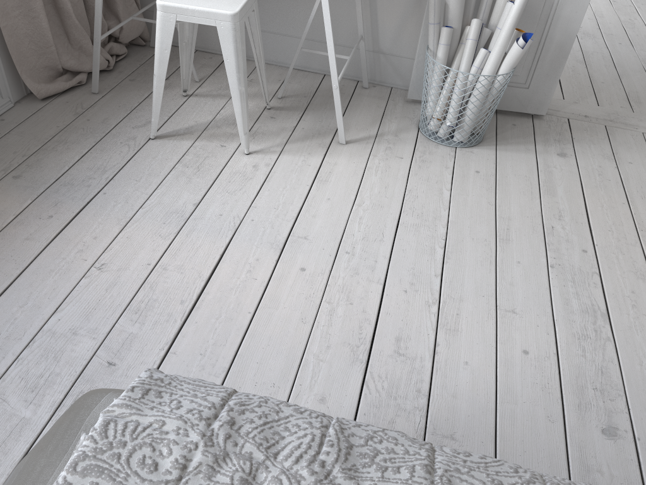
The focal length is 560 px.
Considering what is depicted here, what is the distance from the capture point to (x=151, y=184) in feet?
6.65

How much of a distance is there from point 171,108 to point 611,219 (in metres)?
1.86

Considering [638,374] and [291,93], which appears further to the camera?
[291,93]

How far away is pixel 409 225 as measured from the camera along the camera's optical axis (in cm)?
198

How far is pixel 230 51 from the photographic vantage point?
6.58 ft

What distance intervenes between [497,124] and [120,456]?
93.4 inches

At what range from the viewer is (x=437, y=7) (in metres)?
2.23

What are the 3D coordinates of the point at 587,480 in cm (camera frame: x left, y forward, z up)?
(-62, 132, -57)

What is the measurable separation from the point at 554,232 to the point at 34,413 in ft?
5.70

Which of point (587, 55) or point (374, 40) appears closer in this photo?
point (374, 40)

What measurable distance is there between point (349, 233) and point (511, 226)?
0.61m

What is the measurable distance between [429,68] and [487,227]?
72cm

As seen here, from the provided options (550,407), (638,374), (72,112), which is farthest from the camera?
(72,112)

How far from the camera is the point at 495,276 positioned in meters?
1.82

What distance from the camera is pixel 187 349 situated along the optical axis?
150 centimetres

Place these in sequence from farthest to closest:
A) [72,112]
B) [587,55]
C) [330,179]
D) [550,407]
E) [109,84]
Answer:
[587,55], [109,84], [72,112], [330,179], [550,407]

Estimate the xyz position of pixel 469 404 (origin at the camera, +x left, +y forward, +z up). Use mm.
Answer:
(-380, 1451, -425)

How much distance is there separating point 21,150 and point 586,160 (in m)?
2.31

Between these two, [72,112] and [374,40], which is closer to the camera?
[72,112]

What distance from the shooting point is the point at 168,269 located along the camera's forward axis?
1709 millimetres

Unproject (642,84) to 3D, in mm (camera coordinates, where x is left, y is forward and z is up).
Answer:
(-1790, 3134, 874)

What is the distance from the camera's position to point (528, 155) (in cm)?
243

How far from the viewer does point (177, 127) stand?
2.34 m
